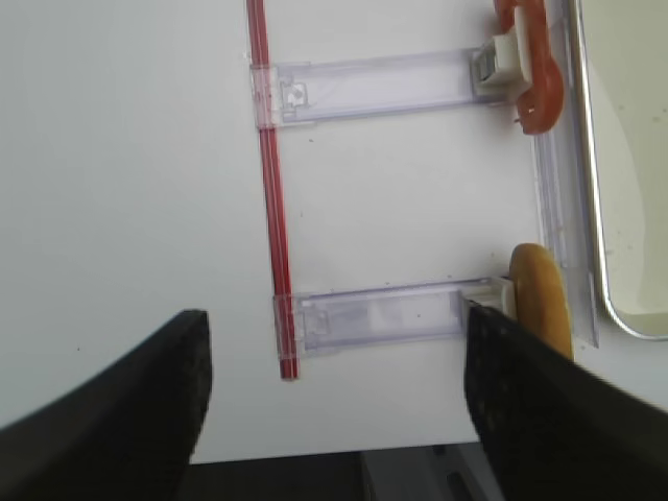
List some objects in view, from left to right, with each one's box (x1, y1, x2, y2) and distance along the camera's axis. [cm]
red strip: [246, 0, 299, 380]; 31.3 cm
clear plastic strip: [253, 49, 506, 128]; 31.3 cm
clear plastic strip: [276, 279, 512, 360]; 31.4 cm
orange toy sausage: [495, 0, 565, 135]; 26.3 cm
brown toy bread: [510, 244, 573, 360]; 22.8 cm
clear plastic strip: [535, 16, 598, 347]; 31.0 cm
cream plastic tray: [573, 0, 668, 340]; 30.9 cm

